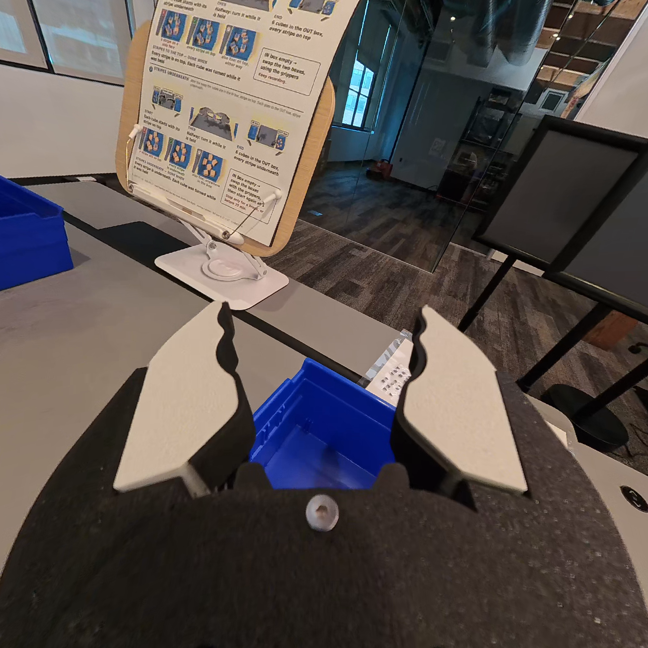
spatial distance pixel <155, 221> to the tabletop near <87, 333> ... 0.39 m
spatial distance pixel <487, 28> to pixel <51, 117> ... 5.92 m
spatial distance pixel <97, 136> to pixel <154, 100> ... 3.07 m
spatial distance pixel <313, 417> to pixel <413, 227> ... 4.05 m
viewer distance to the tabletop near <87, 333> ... 0.37 m
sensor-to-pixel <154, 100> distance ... 0.39 m
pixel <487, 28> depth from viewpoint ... 4.21 m
